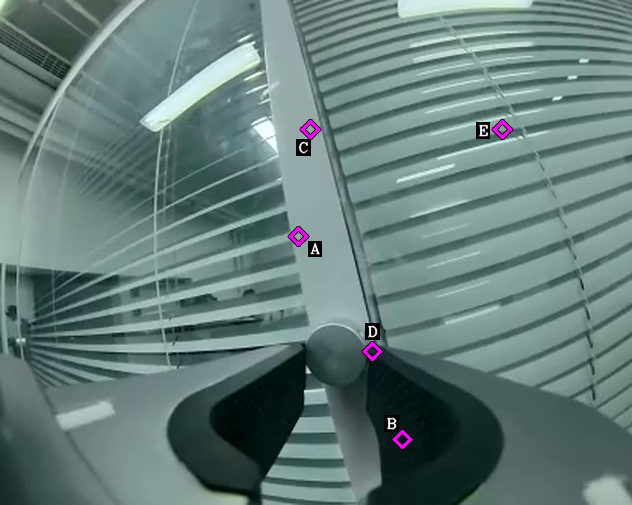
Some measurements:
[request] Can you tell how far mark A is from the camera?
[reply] about 13 centimeters
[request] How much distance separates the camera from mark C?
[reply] about 14 centimeters
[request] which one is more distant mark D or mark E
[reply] mark E
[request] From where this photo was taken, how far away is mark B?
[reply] about 6 centimeters
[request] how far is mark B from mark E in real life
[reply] about 20 centimeters
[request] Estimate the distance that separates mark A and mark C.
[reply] about 7 centimeters
